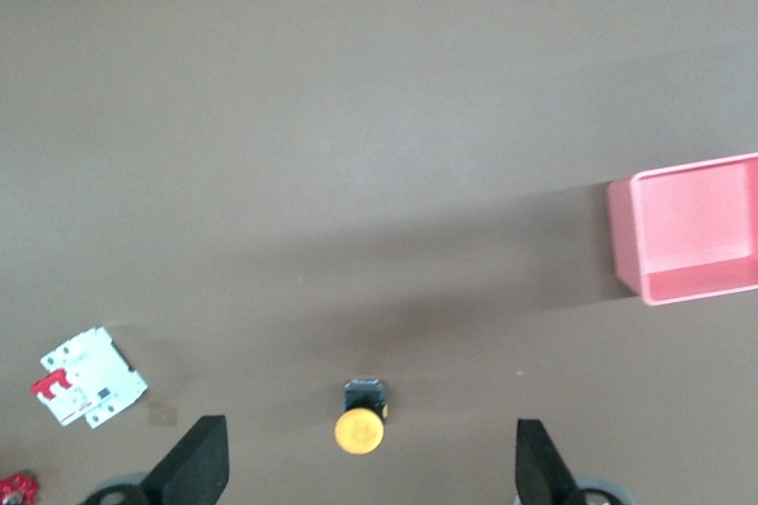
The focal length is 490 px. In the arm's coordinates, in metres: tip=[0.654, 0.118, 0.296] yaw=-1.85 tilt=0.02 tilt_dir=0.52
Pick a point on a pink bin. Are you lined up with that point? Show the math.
Pink bin: at (706, 229)
Spot straight below the gripper: (399, 283)
Offset right in the picture ≈ 0.289 m
Offset up in the picture ≈ 0.047 m
Picture right, in the arm's axes = (cos(yaw), sin(yaw)) = (cos(-1.85), sin(-1.85)) = (-0.276, -0.961)
Picture up, in the arm's axes = (-sin(yaw), cos(yaw)) = (0.961, -0.276)
Move = offset right × picture right + offset up × picture up = 0.289 × (-0.276, -0.961) + 0.047 × (0.961, -0.276) = (-0.035, -0.291) m
Goal = tip + move = (0.654, 0.118) + (-0.035, -0.291) = (0.619, -0.173) m
Length of the move = √((-0.035)² + (-0.291)²) = 0.293 m
Lined up (within 0.02 m)? 0.293 ≥ 0.02, so no
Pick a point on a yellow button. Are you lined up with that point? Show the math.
Yellow button: at (359, 428)
Spot straight below the gripper: (399, 283)
Offset right in the picture ≈ -0.033 m
Offset up in the picture ≈ -0.110 m
Picture right, in the arm's axes = (cos(yaw), sin(yaw)) = (cos(-1.85), sin(-1.85)) = (-0.276, -0.961)
Picture up, in the arm's axes = (-sin(yaw), cos(yaw)) = (0.961, -0.276)
Move = offset right × picture right + offset up × picture up = -0.033 × (-0.276, -0.961) + (-0.110) × (0.961, -0.276) = (-0.097, 0.062) m
Goal = tip + move = (0.654, 0.118) + (-0.097, 0.062) = (0.557, 0.180) m
Length of the move = √((-0.097)² + 0.062²) = 0.115 m
Lined up (within 0.02 m)? 0.115 ≥ 0.02, so no
